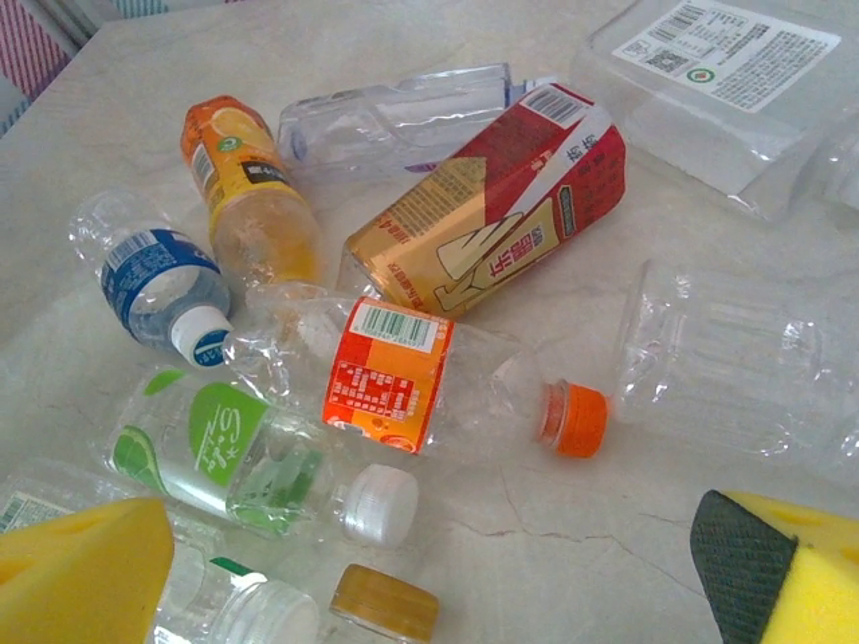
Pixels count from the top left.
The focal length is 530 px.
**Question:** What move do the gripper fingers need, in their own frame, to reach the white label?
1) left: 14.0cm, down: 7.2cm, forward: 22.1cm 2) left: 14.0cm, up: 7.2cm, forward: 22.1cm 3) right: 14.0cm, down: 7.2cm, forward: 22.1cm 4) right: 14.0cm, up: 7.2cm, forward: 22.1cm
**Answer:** 4) right: 14.0cm, up: 7.2cm, forward: 22.1cm

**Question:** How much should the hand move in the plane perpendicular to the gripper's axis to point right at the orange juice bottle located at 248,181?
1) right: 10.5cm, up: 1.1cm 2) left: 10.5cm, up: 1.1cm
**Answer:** 2) left: 10.5cm, up: 1.1cm

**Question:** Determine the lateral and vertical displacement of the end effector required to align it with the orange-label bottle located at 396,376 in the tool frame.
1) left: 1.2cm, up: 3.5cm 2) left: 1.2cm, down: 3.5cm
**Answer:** 2) left: 1.2cm, down: 3.5cm

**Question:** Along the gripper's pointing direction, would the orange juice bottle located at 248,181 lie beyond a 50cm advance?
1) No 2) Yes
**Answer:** 1) No

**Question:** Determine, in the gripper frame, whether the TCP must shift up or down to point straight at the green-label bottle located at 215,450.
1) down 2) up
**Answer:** 1) down

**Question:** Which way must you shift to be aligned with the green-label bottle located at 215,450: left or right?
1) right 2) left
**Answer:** 2) left

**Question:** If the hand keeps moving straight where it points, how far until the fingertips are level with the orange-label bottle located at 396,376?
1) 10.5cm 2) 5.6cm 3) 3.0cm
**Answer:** 1) 10.5cm

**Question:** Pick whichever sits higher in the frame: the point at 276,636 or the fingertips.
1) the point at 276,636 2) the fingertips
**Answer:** 2) the fingertips

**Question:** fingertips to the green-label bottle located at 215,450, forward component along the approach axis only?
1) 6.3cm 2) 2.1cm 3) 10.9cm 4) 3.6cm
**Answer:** 3) 10.9cm

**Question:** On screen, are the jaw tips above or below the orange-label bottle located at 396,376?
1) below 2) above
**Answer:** 1) below

